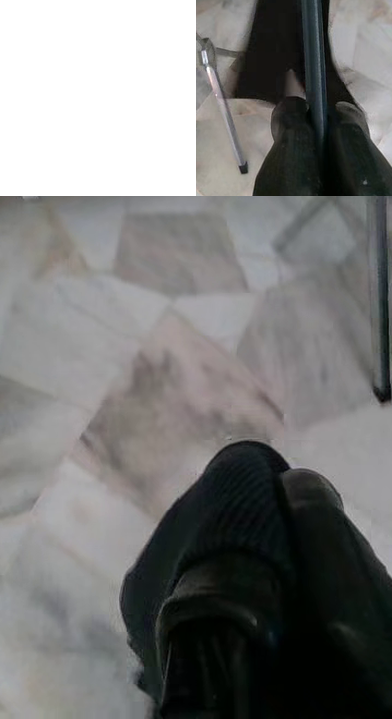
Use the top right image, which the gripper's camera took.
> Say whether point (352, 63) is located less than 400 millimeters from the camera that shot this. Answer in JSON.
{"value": false}
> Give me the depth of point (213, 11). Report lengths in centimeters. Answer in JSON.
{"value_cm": 113}
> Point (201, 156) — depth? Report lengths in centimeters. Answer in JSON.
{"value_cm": 81}
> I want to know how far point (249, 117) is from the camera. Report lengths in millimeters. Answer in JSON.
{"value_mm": 864}
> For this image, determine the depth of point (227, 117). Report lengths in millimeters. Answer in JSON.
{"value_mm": 681}
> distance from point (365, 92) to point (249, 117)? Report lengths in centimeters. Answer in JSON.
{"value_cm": 42}
